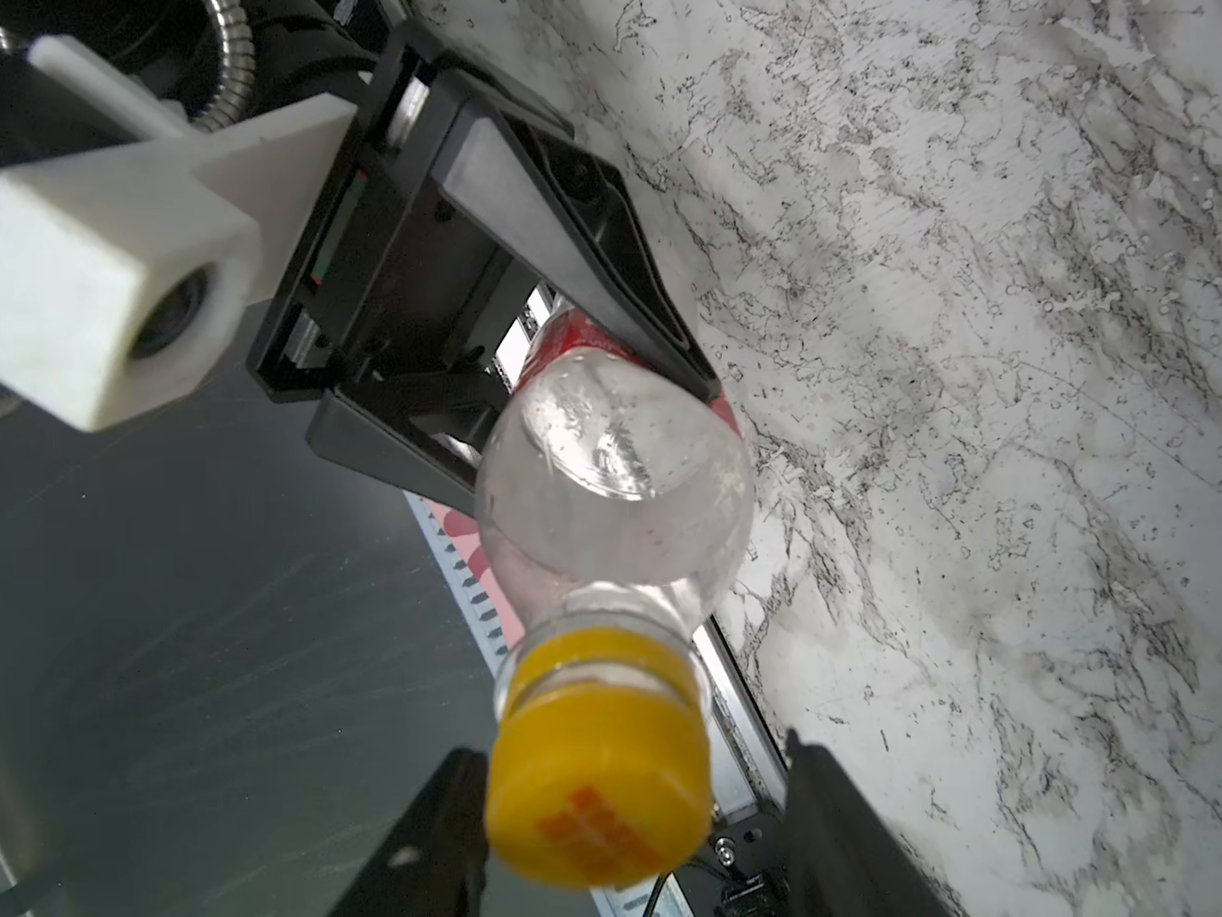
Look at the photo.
The orange-yellow cap is at a depth of 76 mm.
The physical width of the orange-yellow cap comes out to 28 mm.
